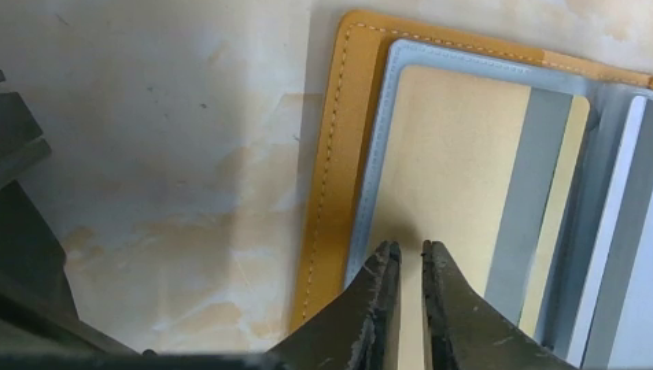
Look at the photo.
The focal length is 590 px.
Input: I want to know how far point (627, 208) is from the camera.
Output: about 16.5cm
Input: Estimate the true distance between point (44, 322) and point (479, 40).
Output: about 12.1cm
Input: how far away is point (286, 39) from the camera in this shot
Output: about 14.6cm
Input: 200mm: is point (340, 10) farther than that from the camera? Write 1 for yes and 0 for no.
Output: 0
